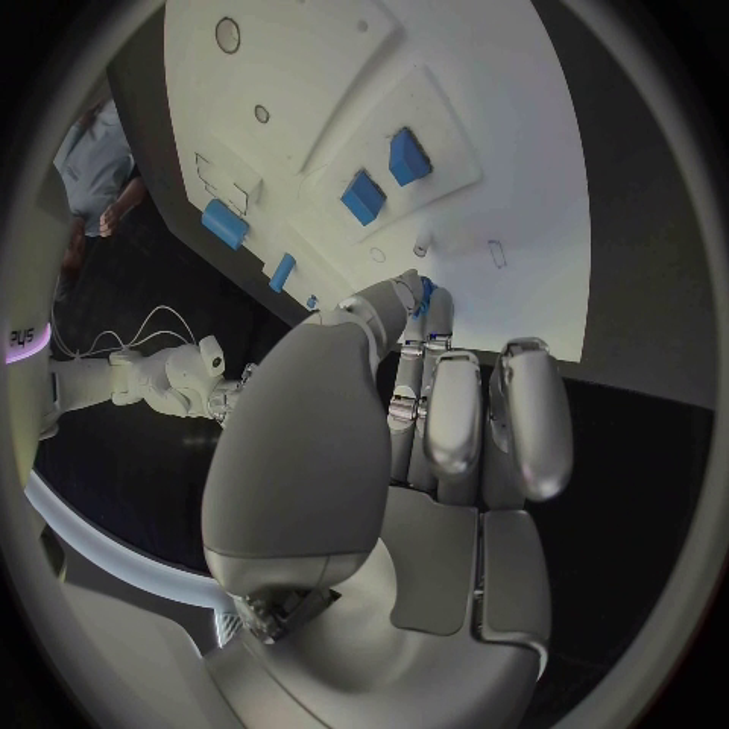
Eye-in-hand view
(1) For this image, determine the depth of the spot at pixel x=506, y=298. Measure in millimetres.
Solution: 137
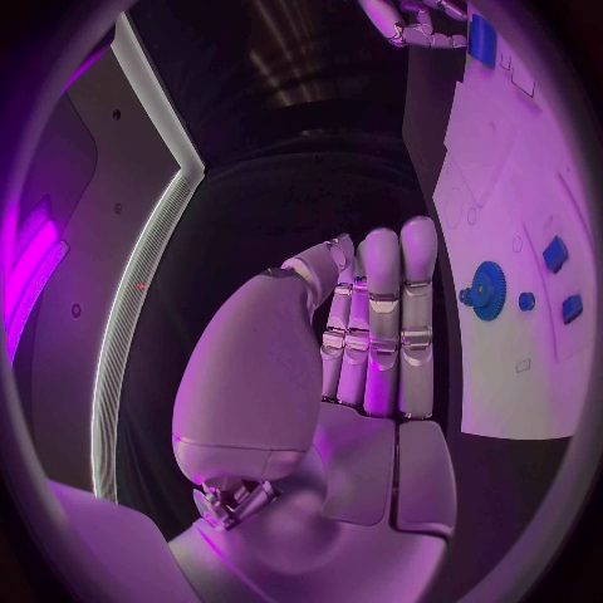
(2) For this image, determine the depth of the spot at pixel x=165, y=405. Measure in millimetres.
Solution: 589
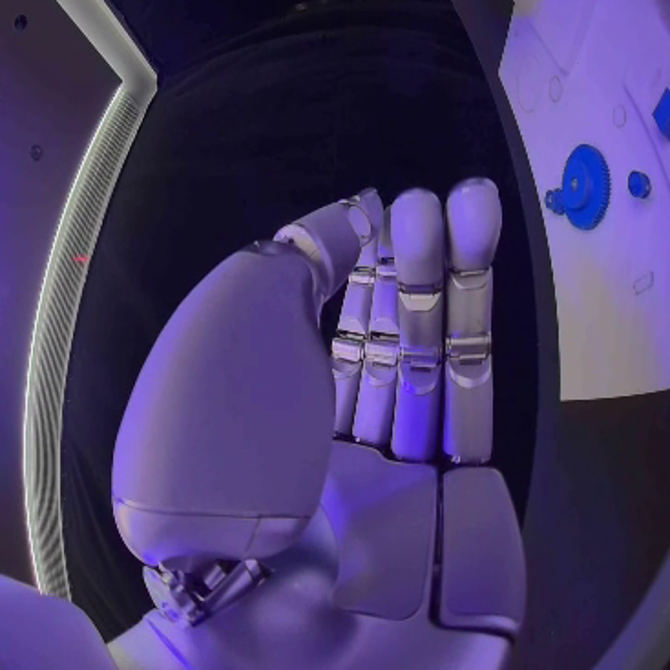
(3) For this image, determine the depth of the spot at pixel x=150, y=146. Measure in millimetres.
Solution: 862
